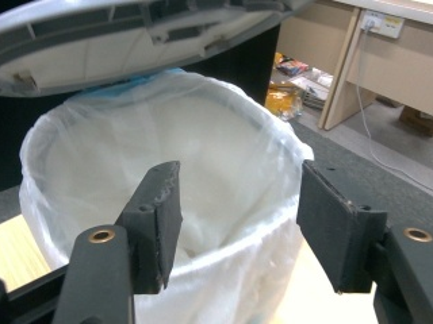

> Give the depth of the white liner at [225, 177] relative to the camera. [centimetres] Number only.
30.8
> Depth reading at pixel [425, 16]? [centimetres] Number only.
113.8
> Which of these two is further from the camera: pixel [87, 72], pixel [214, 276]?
pixel [87, 72]
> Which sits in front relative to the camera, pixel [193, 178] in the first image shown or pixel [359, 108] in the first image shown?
pixel [193, 178] in the first image shown
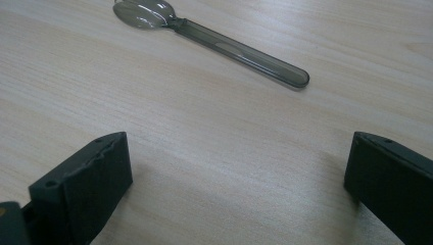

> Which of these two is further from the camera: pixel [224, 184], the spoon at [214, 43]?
spoon at [214, 43]
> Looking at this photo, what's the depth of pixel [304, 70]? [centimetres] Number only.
12.8
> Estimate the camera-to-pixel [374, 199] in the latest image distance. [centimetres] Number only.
7.2
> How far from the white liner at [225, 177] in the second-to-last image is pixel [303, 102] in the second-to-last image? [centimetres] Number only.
172.3
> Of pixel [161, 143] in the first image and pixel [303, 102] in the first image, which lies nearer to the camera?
pixel [161, 143] in the first image
